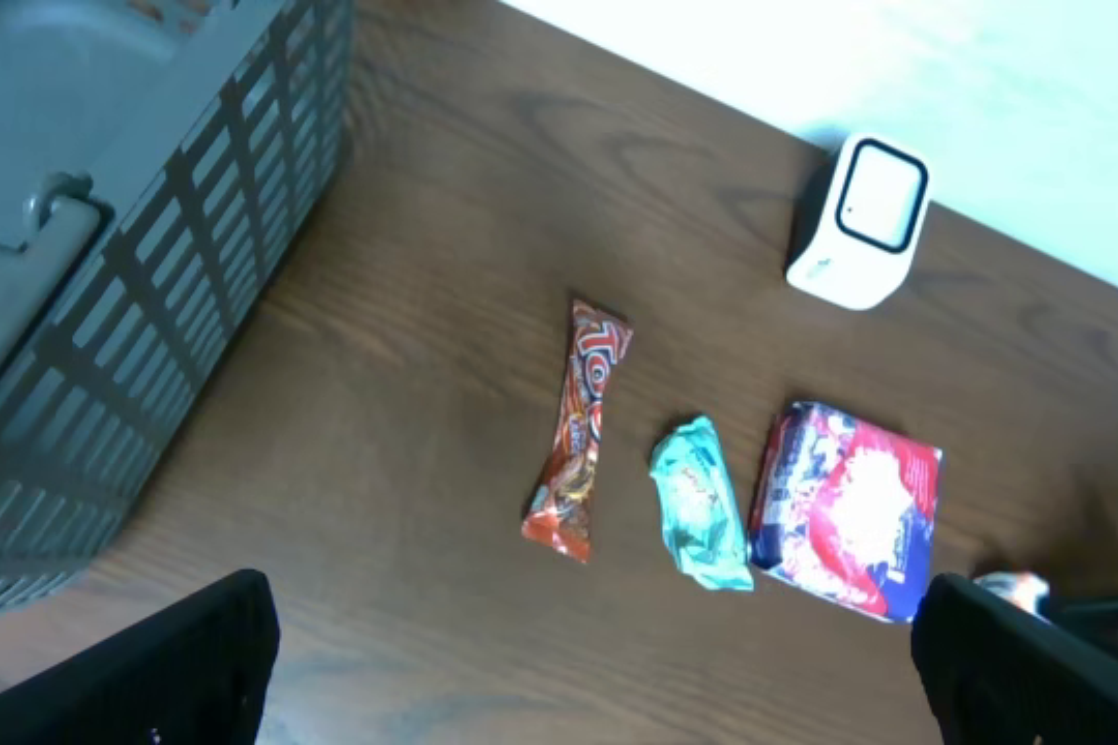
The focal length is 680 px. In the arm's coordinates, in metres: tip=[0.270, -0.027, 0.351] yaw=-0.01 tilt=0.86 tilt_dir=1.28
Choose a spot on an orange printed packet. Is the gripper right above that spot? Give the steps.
Orange printed packet: pixel (555, 526)
Going straight down, the gripper lands at: (407, 619)
Error right in the image ~ 0.088 m
Error up in the image ~ 0.059 m
Image right, in the arm's axes = (cos(yaw), sin(yaw)) = (cos(-0.01), sin(-0.01)) = (1.000, -0.010)
Image up, in the arm's axes = (-sin(yaw), cos(yaw)) = (0.010, 1.000)
Move = error right * image right + error up * image up = 0.088 * (1.000, -0.010) + 0.059 * (0.010, 1.000) = (0.089, 0.058) m
Goal = tip + move = (0.270, -0.027) + (0.089, 0.058) = (0.359, 0.031) m
Distance to move = sqrt(0.089**2 + 0.058**2) = 0.106 m
Lined up (within 0.02 m)? 0.106 >= 0.02, so no
